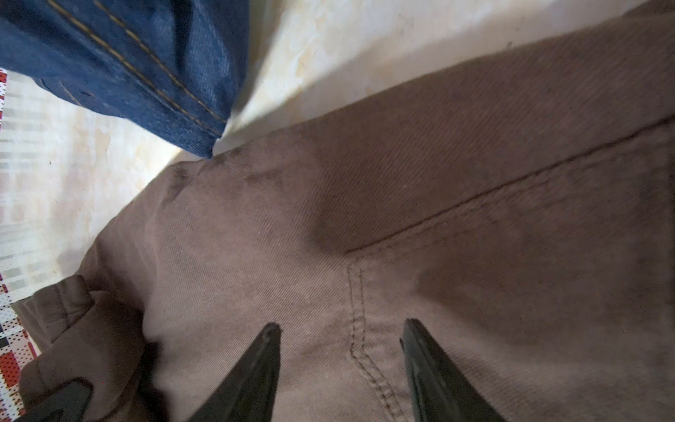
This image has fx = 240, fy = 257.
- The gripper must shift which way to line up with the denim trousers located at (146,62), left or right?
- left
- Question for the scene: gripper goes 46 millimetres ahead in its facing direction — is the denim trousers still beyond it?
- no
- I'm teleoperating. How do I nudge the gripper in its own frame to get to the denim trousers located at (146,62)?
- 66 millimetres left, 94 millimetres up and 30 millimetres forward
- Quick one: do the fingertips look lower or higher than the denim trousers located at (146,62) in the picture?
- lower
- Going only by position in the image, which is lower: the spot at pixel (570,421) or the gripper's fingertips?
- the spot at pixel (570,421)
